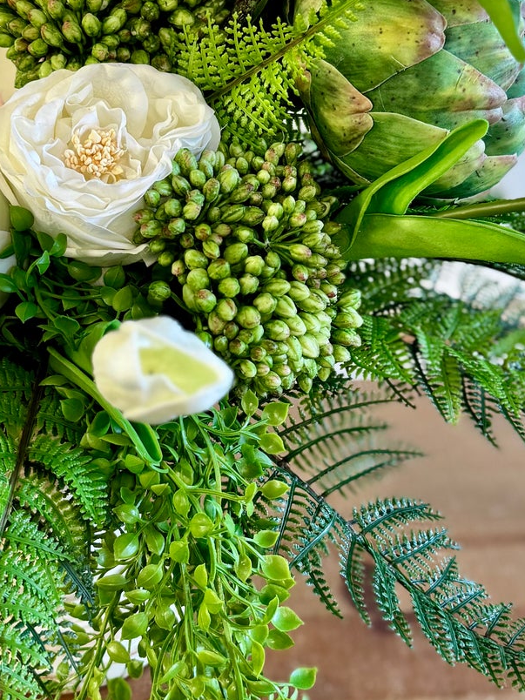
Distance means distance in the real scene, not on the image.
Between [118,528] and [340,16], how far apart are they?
0.23 meters

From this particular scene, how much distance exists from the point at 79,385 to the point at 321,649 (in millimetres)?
324

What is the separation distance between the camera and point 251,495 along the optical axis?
0.44m

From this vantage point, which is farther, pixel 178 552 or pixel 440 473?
pixel 440 473

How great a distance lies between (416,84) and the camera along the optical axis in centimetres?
43

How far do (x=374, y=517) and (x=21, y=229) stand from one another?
0.68ft

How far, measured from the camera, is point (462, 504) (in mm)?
830

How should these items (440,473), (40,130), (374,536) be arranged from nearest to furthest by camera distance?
(40,130) < (374,536) < (440,473)

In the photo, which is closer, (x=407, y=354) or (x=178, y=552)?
(x=178, y=552)

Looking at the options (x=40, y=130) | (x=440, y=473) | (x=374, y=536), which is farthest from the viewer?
(x=440, y=473)

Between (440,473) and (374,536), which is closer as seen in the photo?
(374,536)

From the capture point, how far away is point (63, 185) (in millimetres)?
415

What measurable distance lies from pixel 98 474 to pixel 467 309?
0.69ft

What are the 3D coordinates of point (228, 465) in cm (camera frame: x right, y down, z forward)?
(-1, 5, 44)

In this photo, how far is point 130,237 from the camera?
0.44 metres

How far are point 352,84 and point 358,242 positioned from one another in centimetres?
7

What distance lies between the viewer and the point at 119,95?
0.43 metres

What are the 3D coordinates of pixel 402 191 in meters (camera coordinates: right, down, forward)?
(0.06, -0.06, 0.44)

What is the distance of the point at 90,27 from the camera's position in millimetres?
443

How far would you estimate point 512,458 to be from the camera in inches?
35.1

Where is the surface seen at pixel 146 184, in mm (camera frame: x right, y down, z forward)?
(-45, -64, 415)

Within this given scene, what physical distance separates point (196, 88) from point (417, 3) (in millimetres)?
96

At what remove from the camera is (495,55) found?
0.44 m
